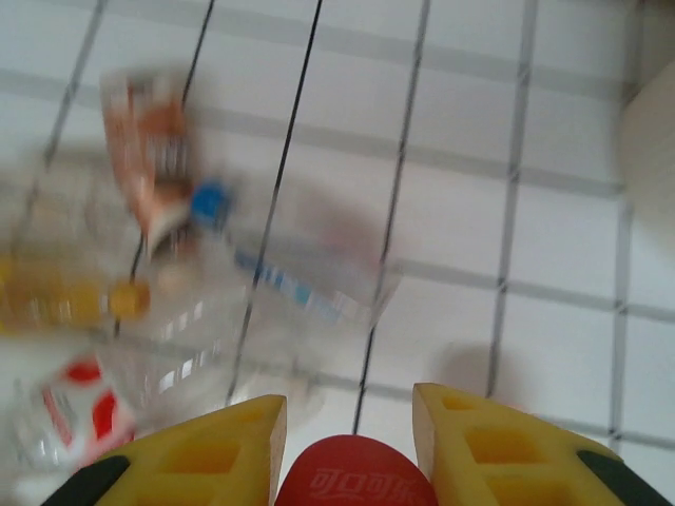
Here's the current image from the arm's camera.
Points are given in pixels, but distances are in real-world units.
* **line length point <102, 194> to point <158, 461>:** 33 cm
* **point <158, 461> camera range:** 6 cm
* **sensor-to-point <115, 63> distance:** 37 cm
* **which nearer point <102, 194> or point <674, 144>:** Point <674, 144>
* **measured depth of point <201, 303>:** 33 cm
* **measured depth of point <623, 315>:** 34 cm
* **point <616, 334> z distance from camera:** 34 cm
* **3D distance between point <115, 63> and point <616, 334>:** 49 cm
